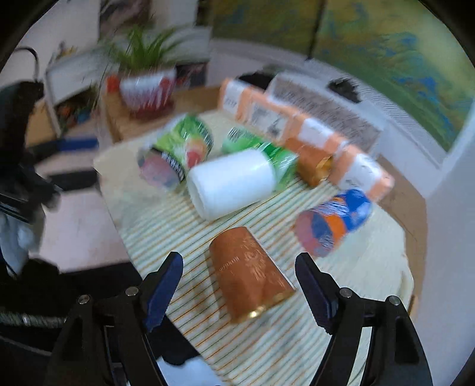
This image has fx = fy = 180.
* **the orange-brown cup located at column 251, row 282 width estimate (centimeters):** 5.4
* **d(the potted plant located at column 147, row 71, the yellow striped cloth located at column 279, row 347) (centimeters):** 57.2
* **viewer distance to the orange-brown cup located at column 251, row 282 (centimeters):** 14.4
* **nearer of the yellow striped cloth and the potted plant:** yellow striped cloth
